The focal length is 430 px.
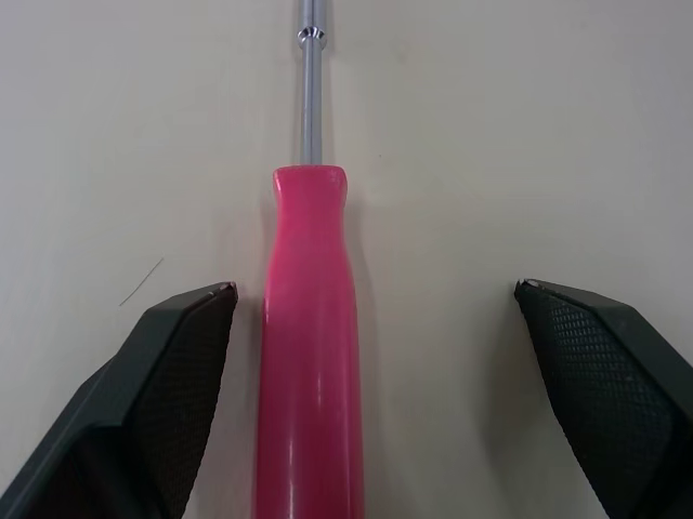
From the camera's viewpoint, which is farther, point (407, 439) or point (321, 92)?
point (321, 92)

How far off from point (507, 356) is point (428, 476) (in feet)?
0.10

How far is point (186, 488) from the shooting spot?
0.234 feet

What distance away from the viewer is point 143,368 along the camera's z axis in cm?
6.2

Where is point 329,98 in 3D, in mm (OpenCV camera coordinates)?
(-4, -48, 127)

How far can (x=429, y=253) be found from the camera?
0.11m

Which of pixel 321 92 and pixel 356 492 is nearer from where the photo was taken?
pixel 356 492

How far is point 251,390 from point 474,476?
51 mm

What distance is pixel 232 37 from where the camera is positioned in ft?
0.44

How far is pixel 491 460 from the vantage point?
8.7 centimetres

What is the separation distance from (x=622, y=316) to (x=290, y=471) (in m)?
0.06

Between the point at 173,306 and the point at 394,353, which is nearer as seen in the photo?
the point at 173,306

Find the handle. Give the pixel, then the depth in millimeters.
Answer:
(309, 357), 86 millimeters

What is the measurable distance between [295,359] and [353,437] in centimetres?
1.9

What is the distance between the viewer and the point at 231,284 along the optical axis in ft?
0.32

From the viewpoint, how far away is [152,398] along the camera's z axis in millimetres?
61

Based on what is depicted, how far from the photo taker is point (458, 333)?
9.8cm

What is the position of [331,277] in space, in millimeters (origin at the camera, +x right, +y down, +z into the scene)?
(-2, 4, 92)
